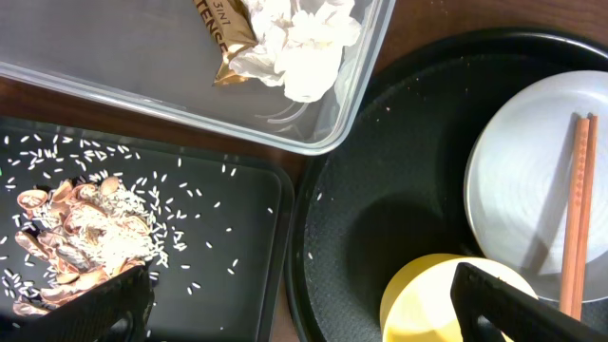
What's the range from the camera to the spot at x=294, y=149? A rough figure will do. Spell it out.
One hundred fifty-one millimetres
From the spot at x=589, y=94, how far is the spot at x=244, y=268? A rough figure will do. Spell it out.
Three hundred twenty-four millimetres
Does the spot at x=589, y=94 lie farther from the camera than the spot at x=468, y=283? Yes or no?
Yes
